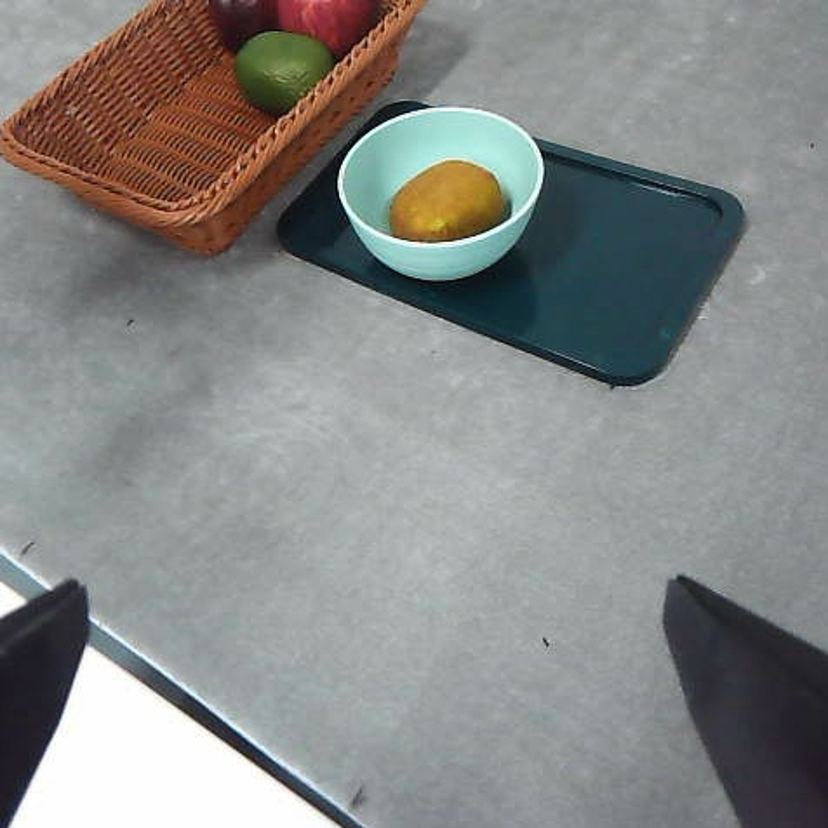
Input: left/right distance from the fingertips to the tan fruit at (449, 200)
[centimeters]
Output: My estimate is 4.3cm to the right.
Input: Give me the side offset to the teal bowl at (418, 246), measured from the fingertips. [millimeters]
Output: I'd say 24mm to the right.
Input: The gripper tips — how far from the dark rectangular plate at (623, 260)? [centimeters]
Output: roughly 40.4cm
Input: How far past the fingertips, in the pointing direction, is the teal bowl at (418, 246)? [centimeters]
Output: Looks like 34.1cm.
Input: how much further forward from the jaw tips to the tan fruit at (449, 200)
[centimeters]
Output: Around 37.2cm forward.
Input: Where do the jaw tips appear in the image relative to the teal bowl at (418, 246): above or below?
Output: In the image, the jaw tips are below the teal bowl at (418, 246).
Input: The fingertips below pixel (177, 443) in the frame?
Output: Yes.
